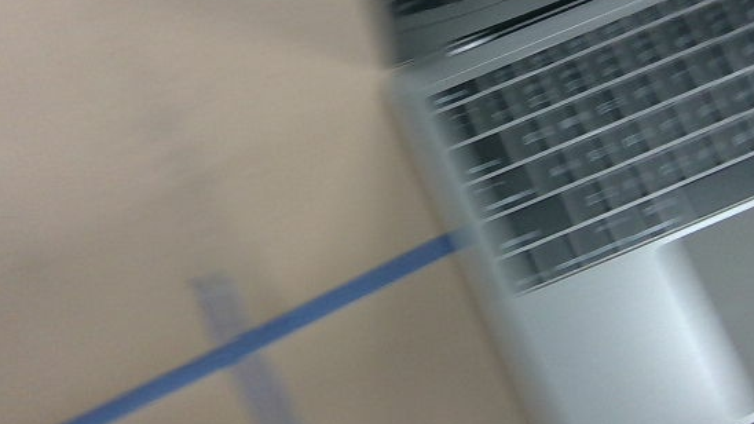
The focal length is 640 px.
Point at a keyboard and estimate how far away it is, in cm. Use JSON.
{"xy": [696, 103], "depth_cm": 31.1}
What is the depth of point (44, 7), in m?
0.32
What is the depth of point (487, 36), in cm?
31.5
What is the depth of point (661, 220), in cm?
30.6
